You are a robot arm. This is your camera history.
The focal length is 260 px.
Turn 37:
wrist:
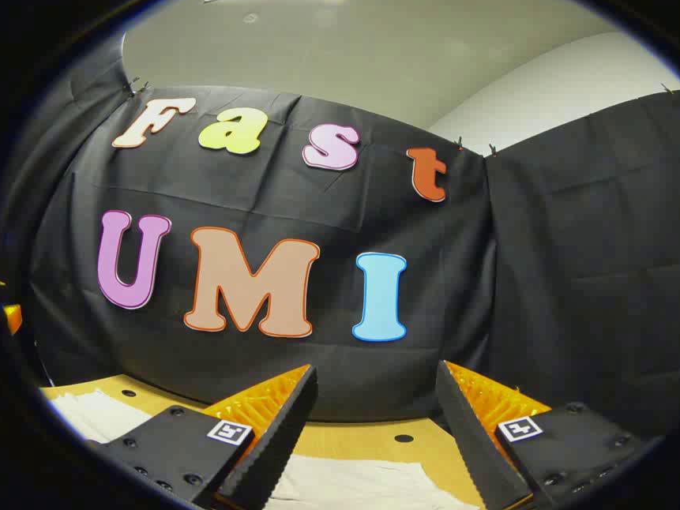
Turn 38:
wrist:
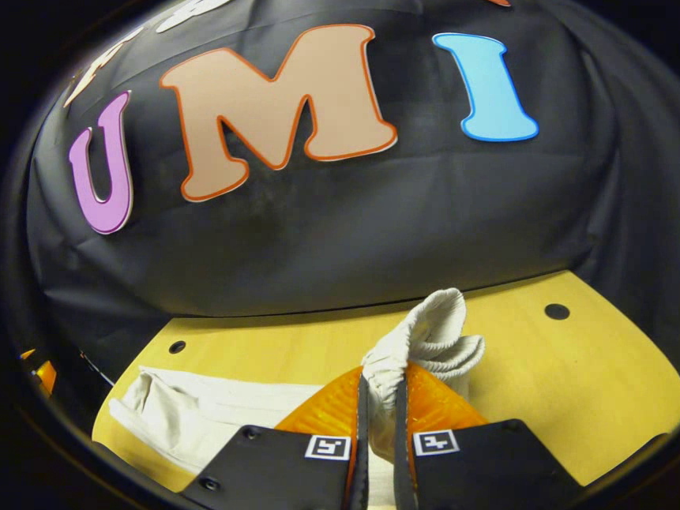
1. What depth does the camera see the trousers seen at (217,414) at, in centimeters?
The depth is 28.4 centimeters.
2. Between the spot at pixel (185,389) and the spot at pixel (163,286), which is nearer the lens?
That's the spot at pixel (185,389).
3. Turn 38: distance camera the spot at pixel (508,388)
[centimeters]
Estimated at 24.5 centimeters.
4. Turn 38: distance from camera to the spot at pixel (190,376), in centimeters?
About 38.7 centimeters from the camera.
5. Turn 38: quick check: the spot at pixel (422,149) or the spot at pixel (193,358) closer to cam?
The spot at pixel (422,149) is nearer.
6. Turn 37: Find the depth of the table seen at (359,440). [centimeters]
It's about 53.0 centimeters away.
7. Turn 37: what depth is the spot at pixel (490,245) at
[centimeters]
That's 97.3 centimeters.
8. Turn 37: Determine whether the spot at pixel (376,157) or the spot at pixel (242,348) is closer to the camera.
The spot at pixel (242,348), by the look of it.
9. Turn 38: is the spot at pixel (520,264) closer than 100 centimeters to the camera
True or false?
true
